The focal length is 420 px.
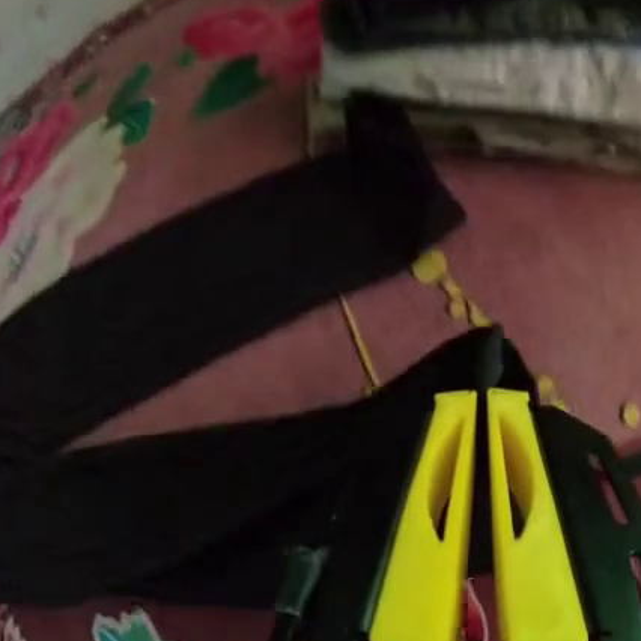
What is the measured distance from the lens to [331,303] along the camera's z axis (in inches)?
19.42

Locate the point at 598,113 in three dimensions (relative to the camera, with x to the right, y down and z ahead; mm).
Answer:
(259, -228, 348)

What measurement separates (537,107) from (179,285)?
1.597 feet

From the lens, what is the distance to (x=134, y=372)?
0.567 metres

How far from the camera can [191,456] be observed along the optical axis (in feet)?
1.591

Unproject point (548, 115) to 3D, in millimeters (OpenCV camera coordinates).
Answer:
(219, -229, 382)

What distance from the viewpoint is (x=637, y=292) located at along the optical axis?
361mm

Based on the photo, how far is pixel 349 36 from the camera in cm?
45.1

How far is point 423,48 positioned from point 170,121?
58.1 centimetres

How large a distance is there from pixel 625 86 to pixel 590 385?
32.0 cm

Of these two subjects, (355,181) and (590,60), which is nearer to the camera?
(590,60)

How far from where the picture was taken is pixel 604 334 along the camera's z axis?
0.359 meters

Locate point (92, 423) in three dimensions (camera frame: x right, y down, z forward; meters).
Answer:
(-0.330, 0.126, 0.569)

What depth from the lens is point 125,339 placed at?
0.596 metres

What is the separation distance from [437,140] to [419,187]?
11.8cm

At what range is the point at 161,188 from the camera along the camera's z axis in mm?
733

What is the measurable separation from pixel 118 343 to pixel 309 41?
2.131 ft

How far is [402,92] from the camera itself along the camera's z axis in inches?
18.09

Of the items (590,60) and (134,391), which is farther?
(134,391)

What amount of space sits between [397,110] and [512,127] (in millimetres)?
137

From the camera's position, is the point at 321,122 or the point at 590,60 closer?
the point at 590,60
